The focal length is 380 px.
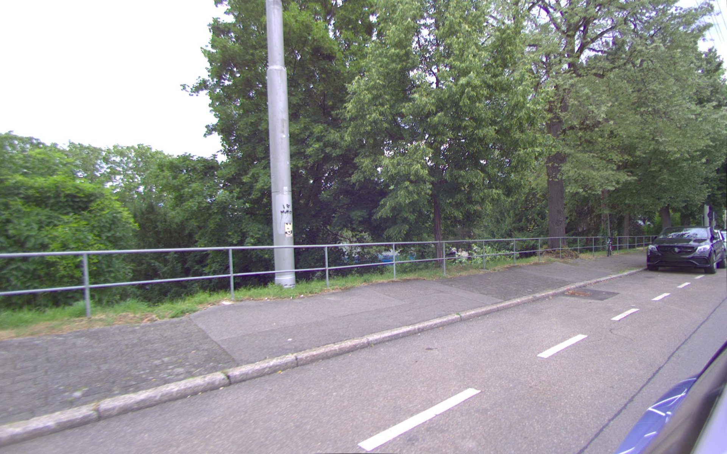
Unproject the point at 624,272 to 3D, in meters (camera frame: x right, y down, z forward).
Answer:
(8.93, 1.62, 12.64)

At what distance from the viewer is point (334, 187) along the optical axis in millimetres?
11591

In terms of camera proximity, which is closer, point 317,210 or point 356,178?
point 356,178

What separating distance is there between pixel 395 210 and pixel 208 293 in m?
8.83

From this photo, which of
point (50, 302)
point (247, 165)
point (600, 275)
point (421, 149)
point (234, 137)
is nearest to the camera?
point (50, 302)

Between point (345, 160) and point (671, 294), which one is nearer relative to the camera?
point (671, 294)

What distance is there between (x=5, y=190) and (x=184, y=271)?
37.0ft

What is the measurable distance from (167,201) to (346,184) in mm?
8623

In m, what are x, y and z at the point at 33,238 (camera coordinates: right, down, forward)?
(-5.31, 0.25, 6.13)

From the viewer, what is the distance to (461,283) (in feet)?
29.7

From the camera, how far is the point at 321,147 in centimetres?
1097

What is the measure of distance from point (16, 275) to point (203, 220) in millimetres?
7481

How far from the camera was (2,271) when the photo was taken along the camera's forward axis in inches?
232

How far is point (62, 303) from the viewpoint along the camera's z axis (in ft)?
21.6

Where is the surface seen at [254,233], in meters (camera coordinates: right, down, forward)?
(-3.27, 0.34, 11.79)

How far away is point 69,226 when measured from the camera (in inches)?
251

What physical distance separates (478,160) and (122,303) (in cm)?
1379

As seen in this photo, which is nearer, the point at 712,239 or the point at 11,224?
the point at 11,224

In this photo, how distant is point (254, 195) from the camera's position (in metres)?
11.8

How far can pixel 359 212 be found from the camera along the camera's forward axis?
11216 millimetres

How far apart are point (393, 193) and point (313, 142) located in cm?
269

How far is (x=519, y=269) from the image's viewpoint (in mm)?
11815

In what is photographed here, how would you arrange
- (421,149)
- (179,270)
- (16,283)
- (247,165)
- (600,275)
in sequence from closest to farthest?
(16,283)
(421,149)
(600,275)
(247,165)
(179,270)
